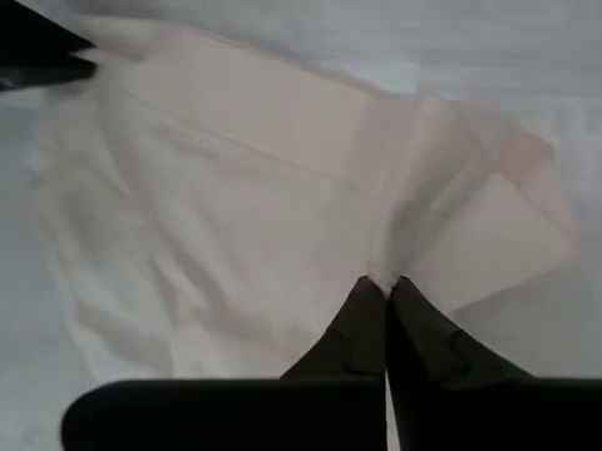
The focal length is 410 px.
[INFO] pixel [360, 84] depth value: 0.175 m.
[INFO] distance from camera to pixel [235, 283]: 0.207 m.
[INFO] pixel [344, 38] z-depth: 0.173 m.
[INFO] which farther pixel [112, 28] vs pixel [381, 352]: Pixel [112, 28].
